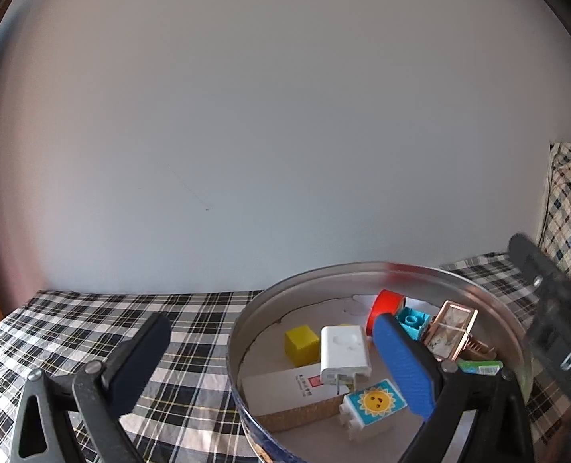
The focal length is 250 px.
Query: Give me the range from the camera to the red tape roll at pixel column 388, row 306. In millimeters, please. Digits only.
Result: 216
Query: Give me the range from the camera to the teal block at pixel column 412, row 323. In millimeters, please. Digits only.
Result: 196
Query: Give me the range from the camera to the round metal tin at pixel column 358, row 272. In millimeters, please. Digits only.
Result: 296
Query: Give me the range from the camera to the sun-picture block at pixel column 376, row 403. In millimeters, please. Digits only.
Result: 128
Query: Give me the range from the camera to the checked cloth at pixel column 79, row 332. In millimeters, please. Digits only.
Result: 252
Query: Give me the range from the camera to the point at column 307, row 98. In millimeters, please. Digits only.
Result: 317
